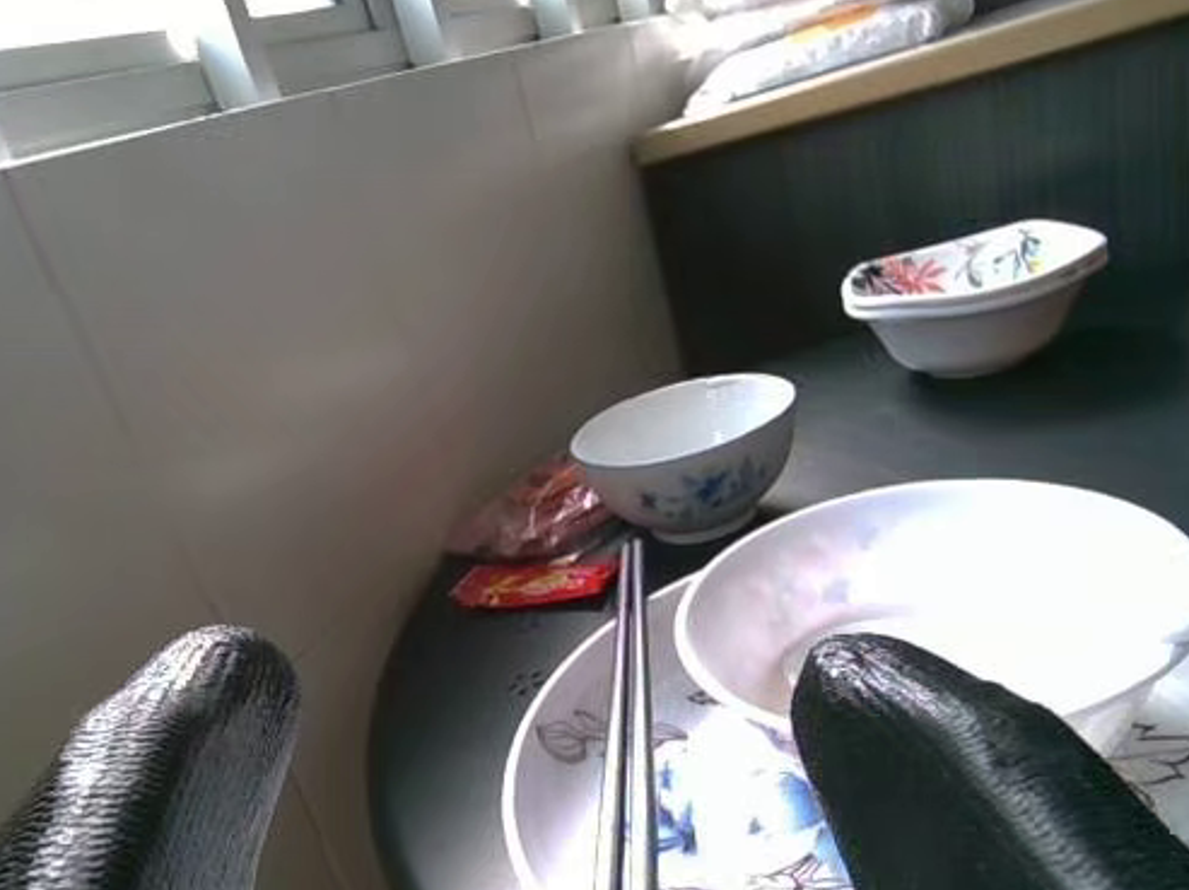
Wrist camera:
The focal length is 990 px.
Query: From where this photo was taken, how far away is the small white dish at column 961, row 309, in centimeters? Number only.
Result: 52.4
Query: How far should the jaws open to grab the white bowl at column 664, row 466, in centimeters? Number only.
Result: 9.4
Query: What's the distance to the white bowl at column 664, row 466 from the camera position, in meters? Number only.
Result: 0.444
